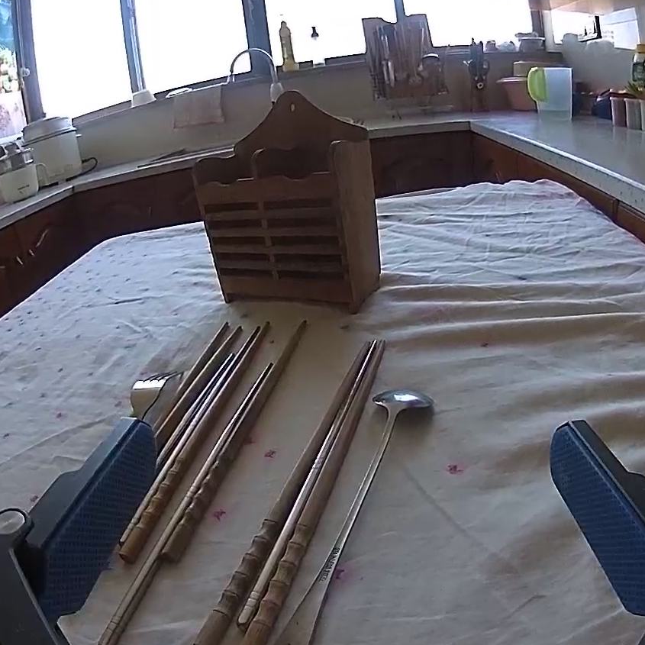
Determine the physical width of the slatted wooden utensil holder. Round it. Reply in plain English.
Roughly 16 cm.
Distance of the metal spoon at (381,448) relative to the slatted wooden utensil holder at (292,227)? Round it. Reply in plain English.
It's about 21 cm.
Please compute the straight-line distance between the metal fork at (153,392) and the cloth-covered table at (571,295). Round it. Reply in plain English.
Around 32 cm, point to point.
